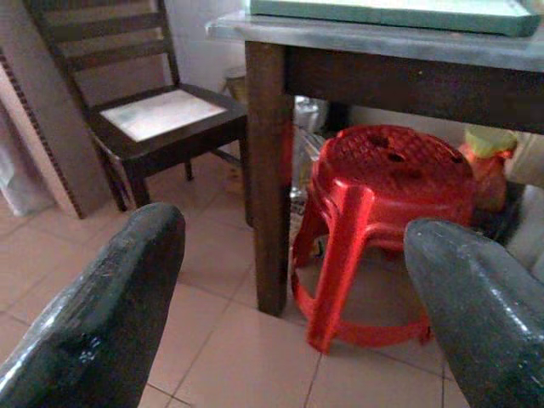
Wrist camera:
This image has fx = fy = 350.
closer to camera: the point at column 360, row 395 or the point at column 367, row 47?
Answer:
Pretty sure it's the point at column 367, row 47.
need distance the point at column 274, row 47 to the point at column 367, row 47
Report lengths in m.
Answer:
The distance is about 0.120 m.
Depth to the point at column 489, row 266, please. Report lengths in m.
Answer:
About 0.068 m.
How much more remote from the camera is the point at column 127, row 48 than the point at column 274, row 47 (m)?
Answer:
The gap is 0.476 m.
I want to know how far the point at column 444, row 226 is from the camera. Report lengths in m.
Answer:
Approximately 0.086 m.
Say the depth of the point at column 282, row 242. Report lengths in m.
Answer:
The depth is 0.688 m.
